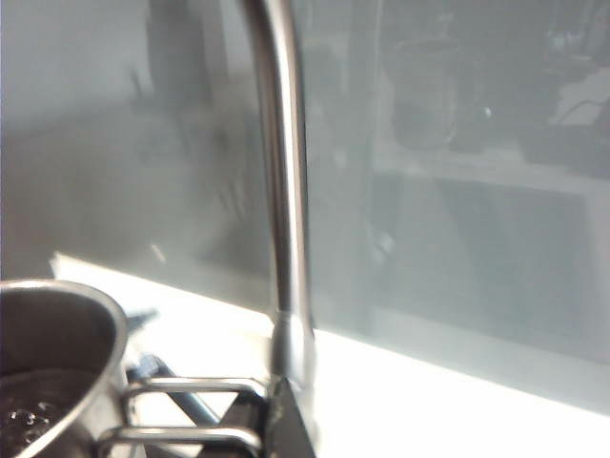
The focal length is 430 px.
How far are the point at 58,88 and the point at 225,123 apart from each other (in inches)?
6.53

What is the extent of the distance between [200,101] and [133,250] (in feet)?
0.63

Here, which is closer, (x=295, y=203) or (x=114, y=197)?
(x=295, y=203)

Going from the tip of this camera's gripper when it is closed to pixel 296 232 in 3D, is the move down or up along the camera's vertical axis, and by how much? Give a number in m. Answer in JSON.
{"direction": "up", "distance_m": 0.034}

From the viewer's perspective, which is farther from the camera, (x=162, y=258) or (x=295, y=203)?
(x=162, y=258)

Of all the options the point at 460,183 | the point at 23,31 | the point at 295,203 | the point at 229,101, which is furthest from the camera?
the point at 23,31

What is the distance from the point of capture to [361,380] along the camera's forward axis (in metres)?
0.38

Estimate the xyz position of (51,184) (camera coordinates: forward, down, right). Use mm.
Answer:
(442, -44, -262)

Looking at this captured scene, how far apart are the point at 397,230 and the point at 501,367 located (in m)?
0.14

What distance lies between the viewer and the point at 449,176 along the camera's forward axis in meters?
0.28

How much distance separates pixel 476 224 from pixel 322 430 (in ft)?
0.70

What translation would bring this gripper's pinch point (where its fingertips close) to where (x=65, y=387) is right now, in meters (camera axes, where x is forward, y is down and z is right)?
(0.023, 0.006, -0.058)

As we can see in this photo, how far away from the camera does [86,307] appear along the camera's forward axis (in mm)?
113

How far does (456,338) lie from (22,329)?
0.30 metres

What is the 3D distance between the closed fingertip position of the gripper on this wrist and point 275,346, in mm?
210

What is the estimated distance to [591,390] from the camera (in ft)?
1.04

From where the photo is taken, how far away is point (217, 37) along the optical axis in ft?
0.98

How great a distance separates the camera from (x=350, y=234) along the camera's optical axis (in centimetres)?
33.3

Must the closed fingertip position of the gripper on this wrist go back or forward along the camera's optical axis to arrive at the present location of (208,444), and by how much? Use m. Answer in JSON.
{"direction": "back", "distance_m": 0.019}

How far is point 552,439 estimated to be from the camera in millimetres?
323

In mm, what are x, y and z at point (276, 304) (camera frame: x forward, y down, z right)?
(287, 51, -22)

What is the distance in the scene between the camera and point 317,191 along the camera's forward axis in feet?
1.07

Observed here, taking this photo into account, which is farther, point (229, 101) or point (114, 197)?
point (114, 197)

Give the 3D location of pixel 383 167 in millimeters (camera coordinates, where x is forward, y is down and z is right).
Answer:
(296, -41, 50)

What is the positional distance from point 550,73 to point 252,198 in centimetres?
22.1

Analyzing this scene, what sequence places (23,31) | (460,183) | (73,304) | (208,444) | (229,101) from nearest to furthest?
1. (208,444)
2. (73,304)
3. (460,183)
4. (229,101)
5. (23,31)

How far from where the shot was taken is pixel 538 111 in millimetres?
245
